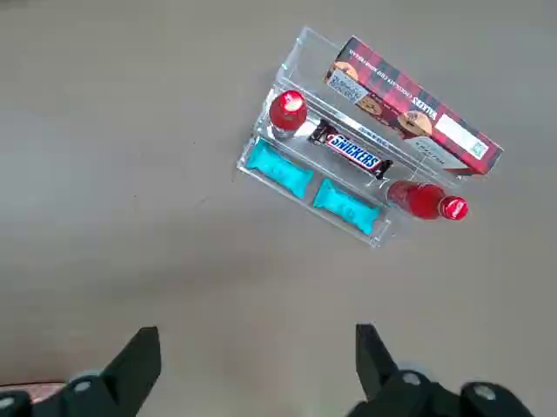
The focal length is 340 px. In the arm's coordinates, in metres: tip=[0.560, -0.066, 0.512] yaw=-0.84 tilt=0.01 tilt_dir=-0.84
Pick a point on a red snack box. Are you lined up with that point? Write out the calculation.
Red snack box: pixel (381, 90)
Spot straight below the gripper: (273, 208)
Gap right in the image ~ 0.135 m
Gap up in the image ~ 0.167 m
Image right, in the arm's axes = (cos(yaw), sin(yaw)) = (cos(-0.84), sin(-0.84)) = (0.667, -0.745)
Image up, in the arm's axes = (-sin(yaw), cos(yaw)) = (0.745, 0.667)
Move = gap right * image right + gap up * image up = 0.135 * (0.667, -0.745) + 0.167 * (0.745, 0.667) = (0.214, 0.011) m
New position = tip + move = (0.560, -0.066) + (0.214, 0.011) = (0.774, -0.055) m
Distance to move = sqrt(0.214**2 + 0.011**2) = 0.214 m
Lined up (within 0.02 m)? 0.214 >= 0.02, so no
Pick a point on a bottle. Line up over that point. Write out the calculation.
Bottle: pixel (426, 201)
Spot straight below the gripper: (273, 208)
Gap right in the image ~ 0.207 m
Gap up in the image ~ 0.029 m
Image right, in the arm's axes = (cos(yaw), sin(yaw)) = (cos(-0.84), sin(-0.84)) = (0.667, -0.745)
Image up, in the arm's axes = (-sin(yaw), cos(yaw)) = (0.745, 0.667)
Move = gap right * image right + gap up * image up = 0.207 * (0.667, -0.745) + 0.029 * (0.745, 0.667) = (0.160, -0.135) m
New position = tip + move = (0.560, -0.066) + (0.160, -0.135) = (0.720, -0.201) m
Distance to move = sqrt(0.160**2 + (-0.135)**2) = 0.209 m
Lined up before moving (within 0.02 m)? 0.209 >= 0.02, so no
